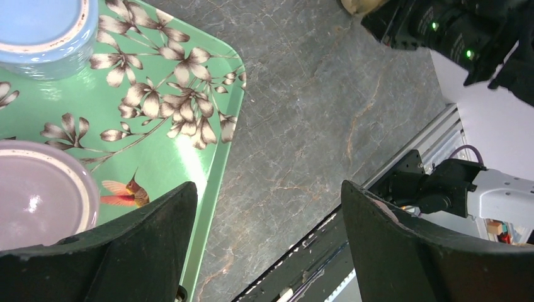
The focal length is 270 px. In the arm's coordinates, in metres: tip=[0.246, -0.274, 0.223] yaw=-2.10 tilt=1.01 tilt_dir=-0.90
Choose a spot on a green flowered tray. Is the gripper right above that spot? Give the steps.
Green flowered tray: at (140, 116)
Going straight down, the gripper lands at: (183, 173)
Error right in the picture: about -0.049 m
Error up in the picture: about 0.065 m
Picture right, in the arm's axes = (cos(yaw), sin(yaw)) = (cos(-2.10), sin(-2.10)) = (-0.505, -0.863)
Picture up, in the arm's axes = (-sin(yaw), cos(yaw)) = (0.863, -0.505)
Move = error right * picture right + error up * picture up = -0.049 * (-0.505, -0.863) + 0.065 * (0.863, -0.505) = (0.081, 0.009) m
Target = tip + move = (0.246, -0.274) + (0.081, 0.009) = (0.327, -0.265) m
Length of the move = sqrt(0.081^2 + 0.009^2) = 0.081 m
Lined up (within 0.02 m)? 0.081 >= 0.02, so no
